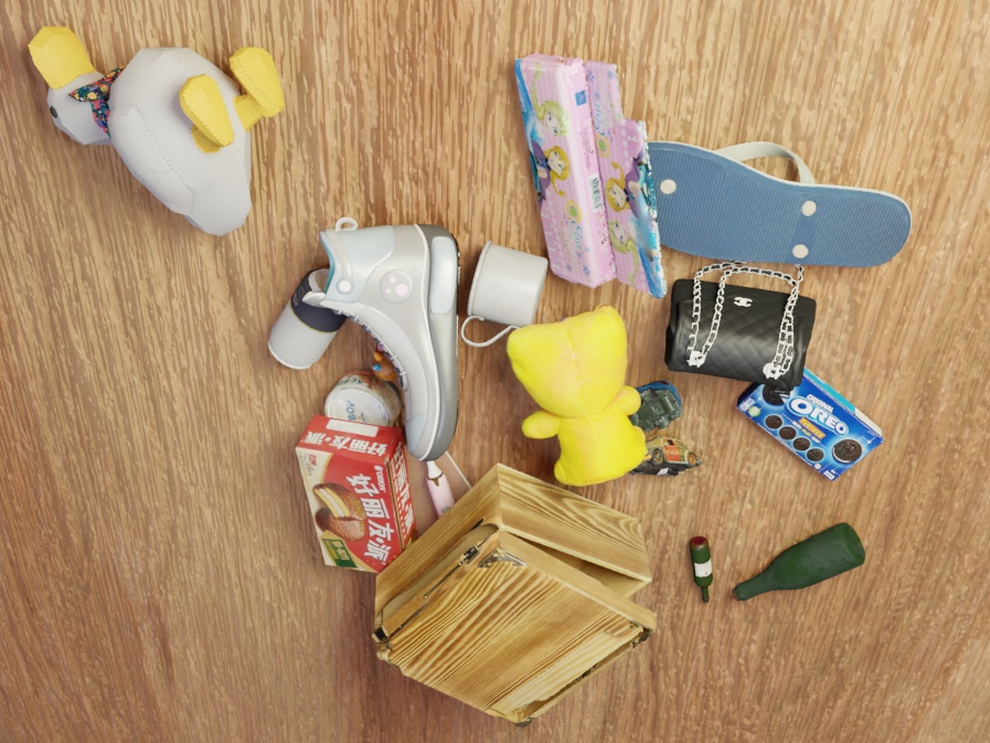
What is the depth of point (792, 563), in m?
1.22
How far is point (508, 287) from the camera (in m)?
1.05
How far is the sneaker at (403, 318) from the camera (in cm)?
107.5
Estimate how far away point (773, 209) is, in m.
0.97
